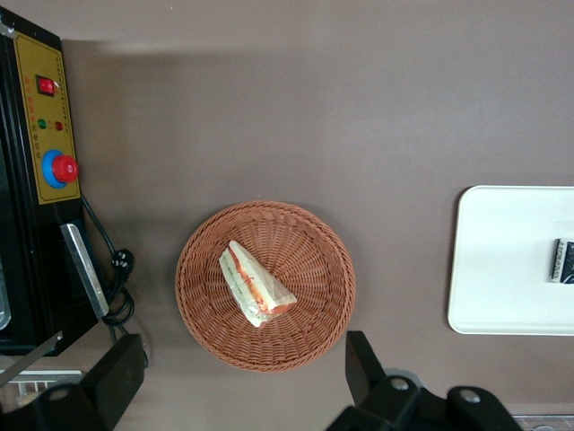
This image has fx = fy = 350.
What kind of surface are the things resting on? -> They are on a plain, smooth greyish-beige surface.
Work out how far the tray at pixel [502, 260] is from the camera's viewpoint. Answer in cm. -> 60.2 cm
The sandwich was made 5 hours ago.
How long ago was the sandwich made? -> 5 hours ago
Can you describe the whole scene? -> A round brown wicker basket with a wrapped sandwich in it sits near the middle of a plain surface. To the right is a white tray holding a small dark item with a pale end, and to the left is a black machine with a yellow panel, a red button and a coiled black cable. Black gripper parts show along the bottom edge.
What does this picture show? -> It shows a view from above of a wrapped sandwich in a wicker basket, between a black machine with a yellow panel and a white tray.
